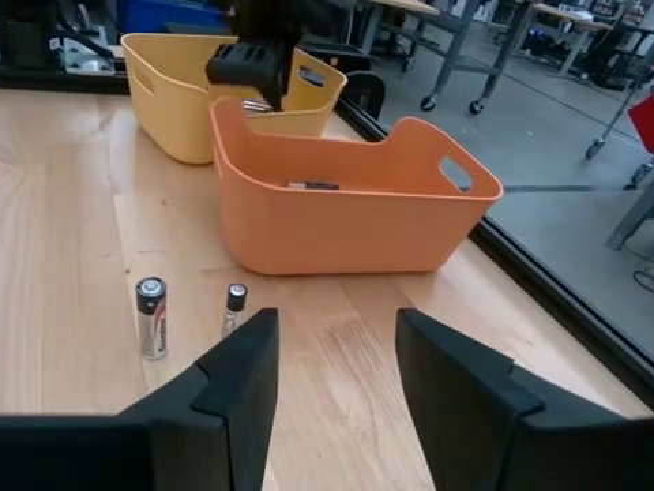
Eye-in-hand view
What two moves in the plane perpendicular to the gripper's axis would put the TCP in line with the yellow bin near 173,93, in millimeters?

Move 112 millimeters left and 47 millimeters up.

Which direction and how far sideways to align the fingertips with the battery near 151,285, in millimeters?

82 millimeters left.

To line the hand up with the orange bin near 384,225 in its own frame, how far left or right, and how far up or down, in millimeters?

You'd move 45 millimeters right and 32 millimeters down.

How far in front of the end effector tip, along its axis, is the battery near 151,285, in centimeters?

9.8 centimeters in the pointing direction.

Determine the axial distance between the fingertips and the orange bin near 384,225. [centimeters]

Something like 18.1 centimeters.

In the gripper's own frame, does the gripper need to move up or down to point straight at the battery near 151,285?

Move down.

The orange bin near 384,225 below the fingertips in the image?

No.

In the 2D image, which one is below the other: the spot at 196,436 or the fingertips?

The spot at 196,436 appears below the fingertips in the 2D image.

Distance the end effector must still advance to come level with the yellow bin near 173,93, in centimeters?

Roughly 28.1 centimeters ahead of the tips.

